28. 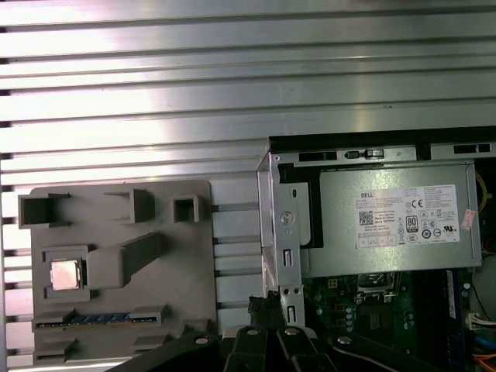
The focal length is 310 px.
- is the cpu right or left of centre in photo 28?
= left
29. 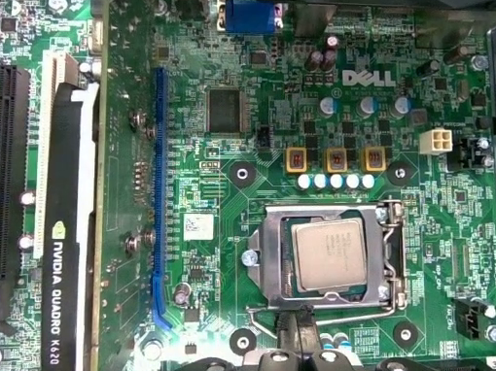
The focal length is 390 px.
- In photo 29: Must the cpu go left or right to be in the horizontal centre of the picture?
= left
